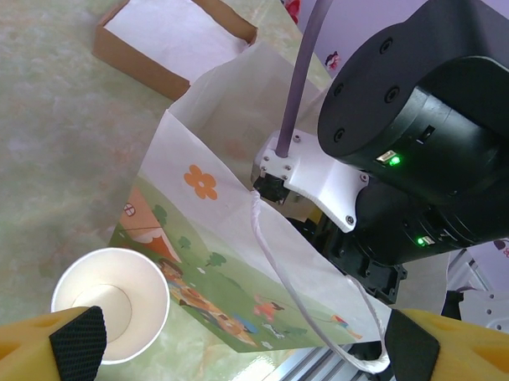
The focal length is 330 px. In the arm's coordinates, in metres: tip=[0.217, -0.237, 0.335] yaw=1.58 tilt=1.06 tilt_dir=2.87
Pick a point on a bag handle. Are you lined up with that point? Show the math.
Bag handle: at (291, 292)
Where the gripper would land if lowered vertically: (122, 345)
Error right in the picture ≈ 0.085 m
Error up in the picture ≈ 0.031 m
Picture right, in the arm's axes = (cos(yaw), sin(yaw)) = (cos(1.58), sin(1.58)) = (-0.009, 1.000)
Picture up, in the arm's axes = (-sin(yaw), cos(yaw)) = (-1.000, -0.009)
Move = error right × picture right + error up × picture up = 0.085 × (-0.009, 1.000) + 0.031 × (-1.000, -0.009) = (-0.032, 0.085) m
New position = tip + move = (0.217, -0.237) + (-0.032, 0.085) = (0.185, -0.152) m
Distance to move = √((-0.032)² + 0.085²) = 0.091 m
Lined up (within 0.02 m)? 0.091 ≥ 0.02, so no
